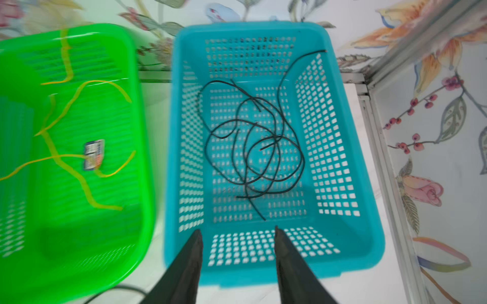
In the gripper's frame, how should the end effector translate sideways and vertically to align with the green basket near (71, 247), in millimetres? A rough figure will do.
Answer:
left 273 millimeters, down 176 millimeters
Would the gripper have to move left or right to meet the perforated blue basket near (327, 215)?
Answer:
right
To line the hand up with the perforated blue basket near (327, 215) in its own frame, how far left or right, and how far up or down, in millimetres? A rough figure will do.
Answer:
right 144 millimeters, down 132 millimeters
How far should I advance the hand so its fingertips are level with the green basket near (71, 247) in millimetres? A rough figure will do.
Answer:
114 millimeters
